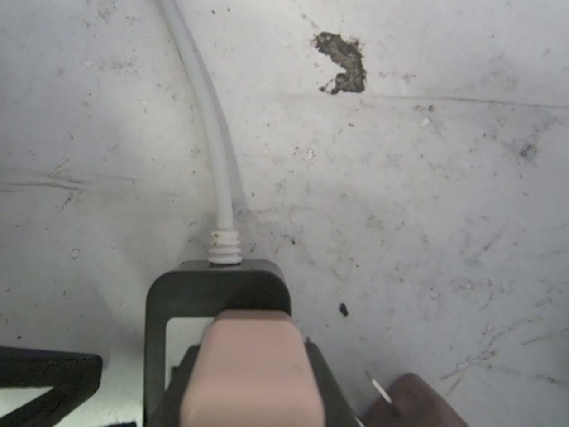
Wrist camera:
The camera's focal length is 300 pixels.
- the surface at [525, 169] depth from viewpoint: 5.8 in.
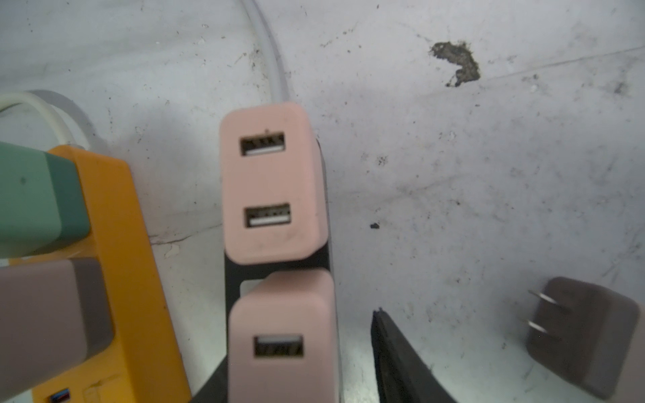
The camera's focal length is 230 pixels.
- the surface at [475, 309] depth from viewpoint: 4.8 in.
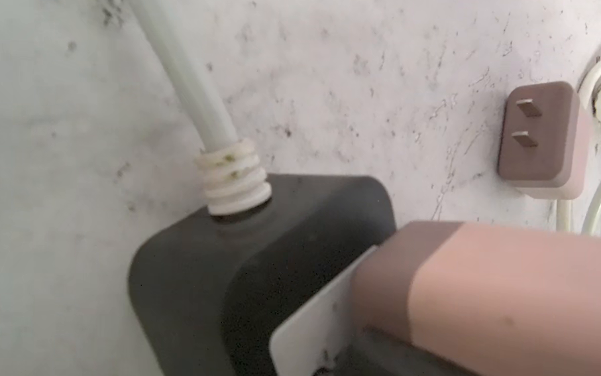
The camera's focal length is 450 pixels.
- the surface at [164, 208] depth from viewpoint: 3.7 in.
